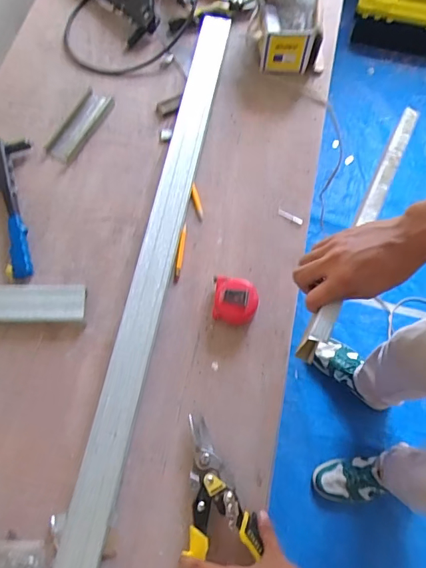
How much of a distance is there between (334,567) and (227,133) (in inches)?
45.88

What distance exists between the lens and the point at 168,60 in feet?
2.686

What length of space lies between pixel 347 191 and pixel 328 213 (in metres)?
0.113

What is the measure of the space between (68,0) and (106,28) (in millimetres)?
108

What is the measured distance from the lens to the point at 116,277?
25.91 inches

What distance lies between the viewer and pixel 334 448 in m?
1.264

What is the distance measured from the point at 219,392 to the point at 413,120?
18.23 inches

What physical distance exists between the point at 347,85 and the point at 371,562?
1.652 m

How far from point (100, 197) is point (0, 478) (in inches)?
16.90

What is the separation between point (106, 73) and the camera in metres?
0.817

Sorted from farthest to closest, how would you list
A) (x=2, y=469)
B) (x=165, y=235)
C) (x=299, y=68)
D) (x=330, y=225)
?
(x=330, y=225) > (x=299, y=68) > (x=165, y=235) > (x=2, y=469)

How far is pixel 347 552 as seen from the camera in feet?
3.935

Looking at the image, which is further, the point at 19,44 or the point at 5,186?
the point at 19,44

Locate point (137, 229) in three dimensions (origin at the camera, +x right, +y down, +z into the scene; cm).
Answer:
(-12.1, -8.8, 70.2)

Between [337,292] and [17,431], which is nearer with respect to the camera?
[337,292]

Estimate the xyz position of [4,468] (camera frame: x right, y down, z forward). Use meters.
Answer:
(-0.270, 0.239, 0.564)

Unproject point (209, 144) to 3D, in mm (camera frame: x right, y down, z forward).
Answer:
(-6, -237, 740)

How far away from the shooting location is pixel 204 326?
0.635 m

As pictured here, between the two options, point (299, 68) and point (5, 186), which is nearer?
point (5, 186)

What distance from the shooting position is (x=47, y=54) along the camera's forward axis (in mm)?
838

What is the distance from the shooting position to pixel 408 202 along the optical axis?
1513mm

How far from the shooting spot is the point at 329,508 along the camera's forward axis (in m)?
1.219

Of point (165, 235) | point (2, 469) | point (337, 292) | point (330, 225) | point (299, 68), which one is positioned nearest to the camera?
point (337, 292)
